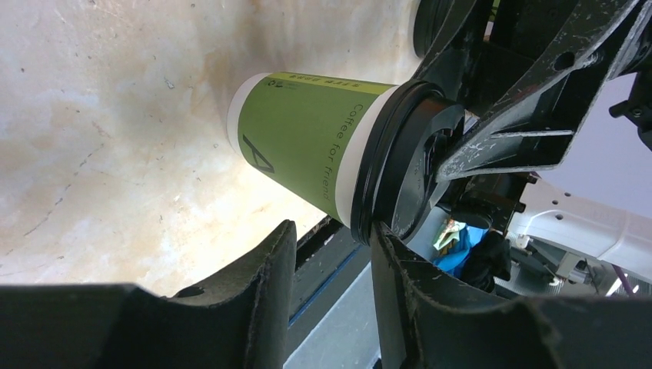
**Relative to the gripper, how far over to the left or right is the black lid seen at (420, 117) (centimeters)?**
right by 3.7 centimeters

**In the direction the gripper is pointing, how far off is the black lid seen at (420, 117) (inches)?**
1.2 inches

